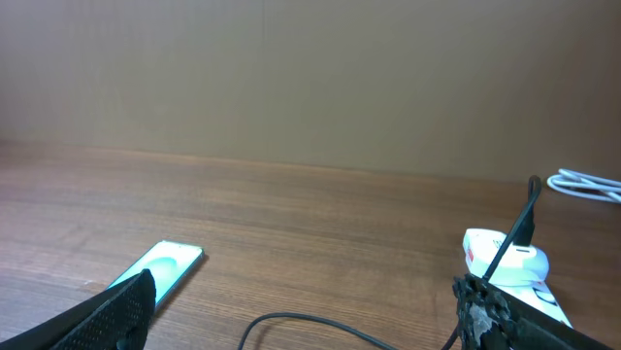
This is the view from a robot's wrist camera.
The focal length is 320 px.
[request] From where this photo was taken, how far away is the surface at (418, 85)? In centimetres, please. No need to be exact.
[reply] 55 cm
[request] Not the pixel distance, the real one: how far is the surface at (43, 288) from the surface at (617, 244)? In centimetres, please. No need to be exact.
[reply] 71 cm
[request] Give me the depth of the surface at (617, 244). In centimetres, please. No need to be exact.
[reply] 42 cm
